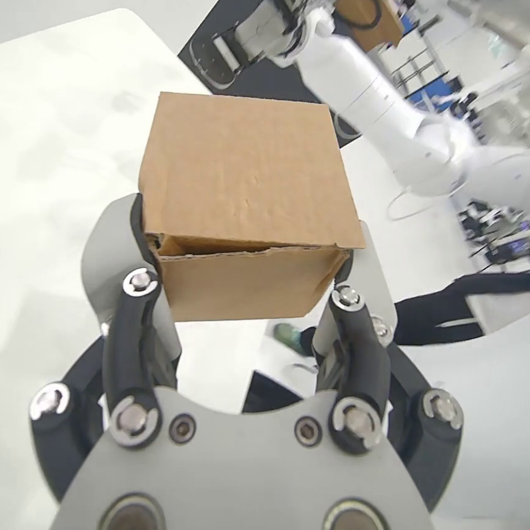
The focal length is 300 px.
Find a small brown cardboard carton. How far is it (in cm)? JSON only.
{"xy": [252, 225], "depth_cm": 10.3}
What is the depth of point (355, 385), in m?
0.068
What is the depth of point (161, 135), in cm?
12.1
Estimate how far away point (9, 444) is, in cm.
26.0
